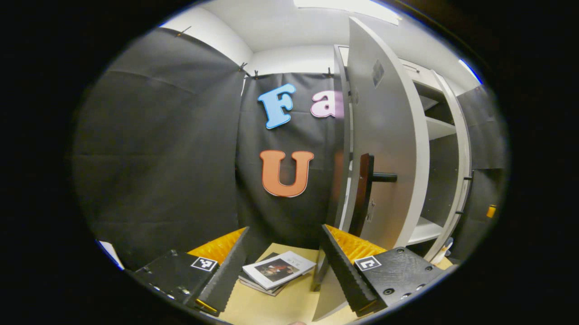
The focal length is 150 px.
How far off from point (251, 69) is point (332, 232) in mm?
1376

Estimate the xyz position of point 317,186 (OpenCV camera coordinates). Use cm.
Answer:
(16.9, 14.2, 83.0)

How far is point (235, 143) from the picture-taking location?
0.849m

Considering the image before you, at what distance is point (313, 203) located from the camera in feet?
2.725

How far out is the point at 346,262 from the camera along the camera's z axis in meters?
0.070

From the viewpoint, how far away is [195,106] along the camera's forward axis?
0.568 meters

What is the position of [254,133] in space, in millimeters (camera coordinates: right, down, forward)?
(-225, -237, 913)

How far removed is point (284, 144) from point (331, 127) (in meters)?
0.314

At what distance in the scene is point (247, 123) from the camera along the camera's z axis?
2.954 ft

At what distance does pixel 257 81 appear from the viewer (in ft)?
3.060

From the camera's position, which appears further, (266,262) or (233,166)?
(233,166)

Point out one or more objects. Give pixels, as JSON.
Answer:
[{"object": "pale wooden table", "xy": [280, 307]}, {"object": "shelves", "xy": [441, 129]}, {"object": "dark handle", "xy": [367, 189]}]

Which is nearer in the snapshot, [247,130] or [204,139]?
[204,139]

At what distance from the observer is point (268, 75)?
3.006 feet

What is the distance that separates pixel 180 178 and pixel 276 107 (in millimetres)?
755

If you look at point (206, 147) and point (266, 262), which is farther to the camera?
point (206, 147)

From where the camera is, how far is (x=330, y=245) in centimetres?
10.6

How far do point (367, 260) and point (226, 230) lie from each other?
0.935 meters
